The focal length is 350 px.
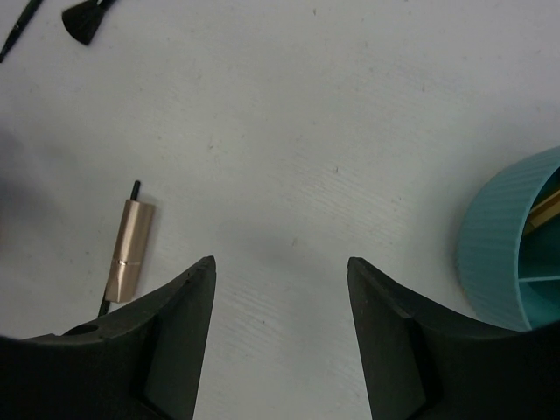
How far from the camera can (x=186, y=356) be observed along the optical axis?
10.5 centimetres

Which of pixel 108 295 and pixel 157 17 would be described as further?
pixel 157 17

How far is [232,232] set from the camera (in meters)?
0.273

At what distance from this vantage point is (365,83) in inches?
10.70

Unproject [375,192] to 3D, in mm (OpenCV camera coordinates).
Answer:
(71, -15, 268)

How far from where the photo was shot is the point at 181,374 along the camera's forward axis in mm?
99

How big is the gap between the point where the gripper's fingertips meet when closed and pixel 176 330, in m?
0.061

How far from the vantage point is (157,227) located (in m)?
0.276

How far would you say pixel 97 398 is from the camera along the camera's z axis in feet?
0.189

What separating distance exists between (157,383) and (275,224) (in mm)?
194

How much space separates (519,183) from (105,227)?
29.3cm

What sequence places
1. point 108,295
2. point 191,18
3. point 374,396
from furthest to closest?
1. point 191,18
2. point 108,295
3. point 374,396

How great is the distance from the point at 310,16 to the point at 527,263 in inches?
9.40

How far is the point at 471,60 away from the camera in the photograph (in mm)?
268

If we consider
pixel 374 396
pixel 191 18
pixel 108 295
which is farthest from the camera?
pixel 191 18

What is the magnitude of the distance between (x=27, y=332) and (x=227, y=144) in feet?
0.737

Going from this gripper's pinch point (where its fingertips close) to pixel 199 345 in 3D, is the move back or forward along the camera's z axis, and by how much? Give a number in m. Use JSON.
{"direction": "back", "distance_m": 0.027}

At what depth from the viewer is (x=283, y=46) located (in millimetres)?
276

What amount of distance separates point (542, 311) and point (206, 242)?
0.247 meters

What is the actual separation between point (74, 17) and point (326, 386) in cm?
35.8

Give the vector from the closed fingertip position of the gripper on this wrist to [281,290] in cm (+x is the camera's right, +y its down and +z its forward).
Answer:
(0.0, 3.7, 12.1)

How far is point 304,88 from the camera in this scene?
0.274 meters

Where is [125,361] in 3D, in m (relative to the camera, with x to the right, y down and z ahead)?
(-0.030, 0.029, 0.065)

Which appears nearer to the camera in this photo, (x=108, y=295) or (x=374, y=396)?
(x=374, y=396)

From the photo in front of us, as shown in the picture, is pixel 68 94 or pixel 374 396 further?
pixel 68 94

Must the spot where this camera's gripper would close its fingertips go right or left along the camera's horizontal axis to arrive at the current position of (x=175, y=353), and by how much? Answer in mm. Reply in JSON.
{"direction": "left", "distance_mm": 28}

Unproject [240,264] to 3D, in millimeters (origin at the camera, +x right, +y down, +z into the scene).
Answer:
(-35, 41, 272)
